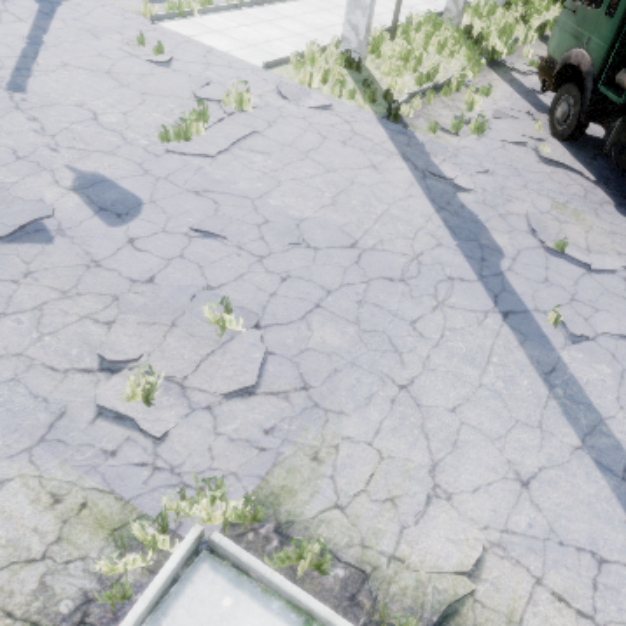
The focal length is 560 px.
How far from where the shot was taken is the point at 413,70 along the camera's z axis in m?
14.2

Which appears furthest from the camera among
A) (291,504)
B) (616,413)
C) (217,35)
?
(217,35)

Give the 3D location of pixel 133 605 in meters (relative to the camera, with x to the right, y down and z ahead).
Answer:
(-1.18, 2.01, 4.12)

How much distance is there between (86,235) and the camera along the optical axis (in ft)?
24.2

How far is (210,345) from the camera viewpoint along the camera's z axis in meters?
6.20

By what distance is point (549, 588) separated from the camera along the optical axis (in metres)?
4.48

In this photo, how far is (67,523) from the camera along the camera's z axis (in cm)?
465

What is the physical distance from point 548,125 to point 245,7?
8875 mm

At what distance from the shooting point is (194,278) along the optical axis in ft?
23.0

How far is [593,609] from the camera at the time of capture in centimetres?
437

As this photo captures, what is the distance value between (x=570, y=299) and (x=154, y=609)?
251 inches

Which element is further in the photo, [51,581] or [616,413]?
[616,413]

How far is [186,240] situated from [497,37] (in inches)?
599

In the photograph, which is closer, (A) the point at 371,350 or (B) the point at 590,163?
(A) the point at 371,350

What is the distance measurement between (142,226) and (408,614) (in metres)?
5.71

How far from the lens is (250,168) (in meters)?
9.19

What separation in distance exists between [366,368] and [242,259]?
229 centimetres

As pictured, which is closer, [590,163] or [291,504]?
[291,504]

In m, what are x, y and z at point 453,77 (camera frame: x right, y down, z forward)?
(3.52, -5.82, 13.43)

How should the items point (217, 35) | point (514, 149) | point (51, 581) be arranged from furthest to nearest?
point (217, 35) > point (514, 149) > point (51, 581)

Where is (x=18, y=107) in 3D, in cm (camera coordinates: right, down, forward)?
(-441, -317, 956)

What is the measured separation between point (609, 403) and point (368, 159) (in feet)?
19.7

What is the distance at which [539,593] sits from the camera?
4.45 meters
